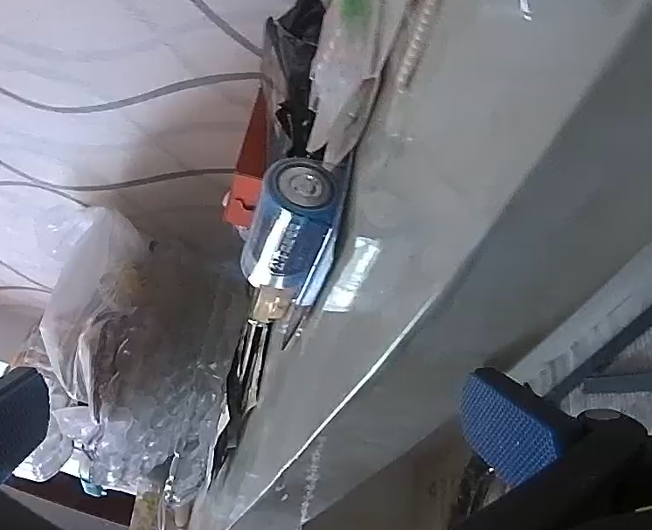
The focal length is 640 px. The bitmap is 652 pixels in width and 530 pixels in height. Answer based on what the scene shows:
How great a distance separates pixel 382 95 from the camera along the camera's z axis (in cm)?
24.9

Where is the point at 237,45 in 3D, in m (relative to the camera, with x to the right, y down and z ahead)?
(-0.078, -0.196, 0.561)

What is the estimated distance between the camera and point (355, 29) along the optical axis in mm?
279

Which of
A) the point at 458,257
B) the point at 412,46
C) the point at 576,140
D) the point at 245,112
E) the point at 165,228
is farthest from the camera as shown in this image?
the point at 165,228

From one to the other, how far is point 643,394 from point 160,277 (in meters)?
0.527

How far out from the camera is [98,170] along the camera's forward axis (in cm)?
72.6

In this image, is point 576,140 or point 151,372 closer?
point 576,140

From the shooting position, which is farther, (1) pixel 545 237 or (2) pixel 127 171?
(2) pixel 127 171

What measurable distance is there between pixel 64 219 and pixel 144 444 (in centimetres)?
33.9

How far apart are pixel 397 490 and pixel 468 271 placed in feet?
1.203

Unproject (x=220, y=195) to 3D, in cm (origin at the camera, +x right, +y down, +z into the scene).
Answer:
(-11.9, -7.9, 73.5)

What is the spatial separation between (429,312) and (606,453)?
0.049 metres

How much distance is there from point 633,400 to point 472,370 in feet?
0.512

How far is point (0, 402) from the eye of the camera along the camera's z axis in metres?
0.104

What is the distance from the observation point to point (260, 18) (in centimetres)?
53.5

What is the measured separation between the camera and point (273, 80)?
42.6 cm

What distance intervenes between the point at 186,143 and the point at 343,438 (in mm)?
544

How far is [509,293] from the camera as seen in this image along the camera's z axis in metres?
0.118

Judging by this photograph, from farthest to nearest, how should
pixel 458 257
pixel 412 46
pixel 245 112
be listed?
pixel 245 112 → pixel 412 46 → pixel 458 257

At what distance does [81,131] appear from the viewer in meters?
0.673

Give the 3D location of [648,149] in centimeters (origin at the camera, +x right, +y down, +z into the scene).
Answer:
(5.0, -1.7, 9.1)

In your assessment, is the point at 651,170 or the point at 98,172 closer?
the point at 651,170

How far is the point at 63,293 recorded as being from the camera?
0.677 m
